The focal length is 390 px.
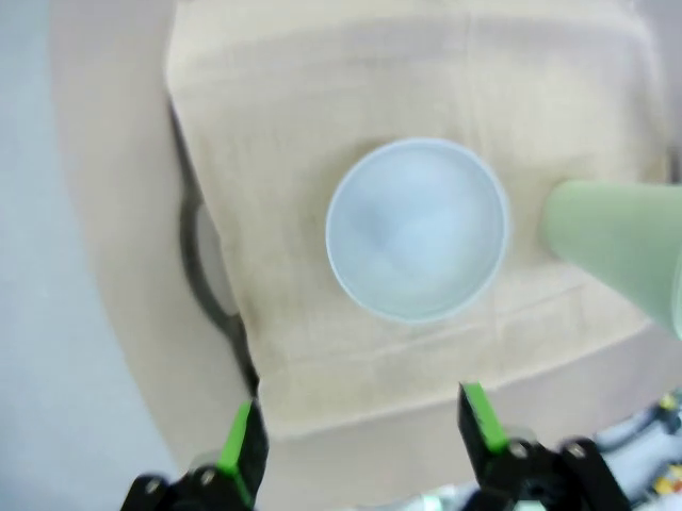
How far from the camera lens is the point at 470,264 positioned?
272 mm

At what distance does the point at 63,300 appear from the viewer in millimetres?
276

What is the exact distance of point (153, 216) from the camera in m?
0.26

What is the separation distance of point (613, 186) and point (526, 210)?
0.09 metres

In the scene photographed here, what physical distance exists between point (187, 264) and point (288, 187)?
9.5 cm

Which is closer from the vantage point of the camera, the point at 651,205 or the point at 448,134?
the point at 651,205

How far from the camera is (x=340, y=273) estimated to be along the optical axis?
0.27m

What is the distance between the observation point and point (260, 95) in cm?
24.7

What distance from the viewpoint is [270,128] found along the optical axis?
0.26m

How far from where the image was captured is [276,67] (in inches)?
9.57

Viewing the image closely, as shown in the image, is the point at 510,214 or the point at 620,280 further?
the point at 510,214

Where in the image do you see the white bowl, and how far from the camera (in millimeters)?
(418,228), 276 millimeters

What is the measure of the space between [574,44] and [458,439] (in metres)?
0.41

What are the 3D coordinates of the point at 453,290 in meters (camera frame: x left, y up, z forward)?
(-0.087, -0.019, 0.275)

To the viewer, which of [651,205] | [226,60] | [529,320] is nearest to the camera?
[651,205]

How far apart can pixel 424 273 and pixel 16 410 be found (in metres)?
0.45

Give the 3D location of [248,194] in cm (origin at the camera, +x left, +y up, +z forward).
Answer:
(6.1, 4.9, 26.7)

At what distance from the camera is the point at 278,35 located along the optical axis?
237 mm
